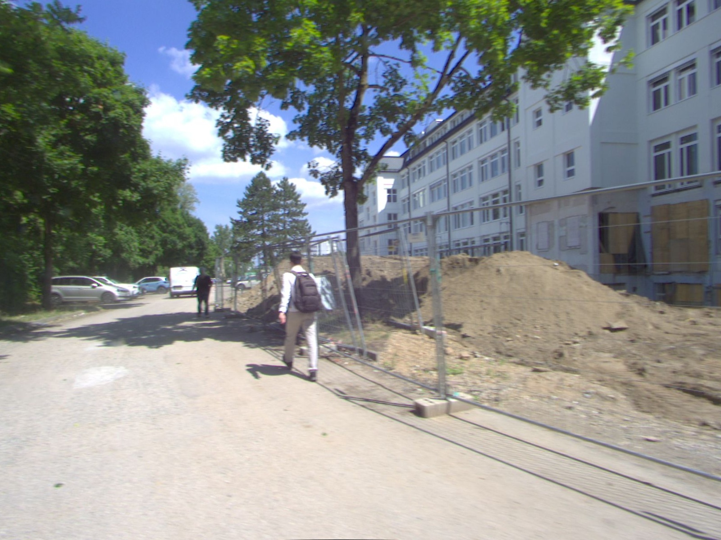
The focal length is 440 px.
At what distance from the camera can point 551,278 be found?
35.5ft

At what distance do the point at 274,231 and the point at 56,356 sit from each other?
2439 inches

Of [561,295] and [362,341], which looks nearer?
[362,341]

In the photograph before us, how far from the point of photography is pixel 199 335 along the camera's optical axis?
10075 mm

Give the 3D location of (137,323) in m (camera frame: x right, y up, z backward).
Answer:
(-6.62, -1.52, -12.81)

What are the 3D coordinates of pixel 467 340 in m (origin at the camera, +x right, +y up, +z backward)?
(2.16, -1.38, -9.05)

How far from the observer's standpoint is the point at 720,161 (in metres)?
24.6

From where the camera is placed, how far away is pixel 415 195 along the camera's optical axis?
67.8 m

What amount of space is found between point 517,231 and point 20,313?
38020 millimetres

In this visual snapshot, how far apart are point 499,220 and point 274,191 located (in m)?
39.0

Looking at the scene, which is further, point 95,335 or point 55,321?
point 55,321

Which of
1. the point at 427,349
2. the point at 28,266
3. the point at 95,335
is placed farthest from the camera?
the point at 28,266

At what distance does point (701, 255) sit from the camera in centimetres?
2538

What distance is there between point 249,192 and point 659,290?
57558 mm

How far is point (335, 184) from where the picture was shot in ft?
45.0

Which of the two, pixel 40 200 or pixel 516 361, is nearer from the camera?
pixel 516 361

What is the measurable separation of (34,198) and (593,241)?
3070 cm

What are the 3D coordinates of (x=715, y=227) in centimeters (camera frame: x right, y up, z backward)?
(1901, 219, -2472)

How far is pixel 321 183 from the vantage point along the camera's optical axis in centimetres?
1395

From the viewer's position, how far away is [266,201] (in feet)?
230

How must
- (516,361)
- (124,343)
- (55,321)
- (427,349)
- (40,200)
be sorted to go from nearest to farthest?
(516,361) → (427,349) → (124,343) → (55,321) → (40,200)

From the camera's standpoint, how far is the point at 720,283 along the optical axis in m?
24.4

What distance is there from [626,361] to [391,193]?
218 ft
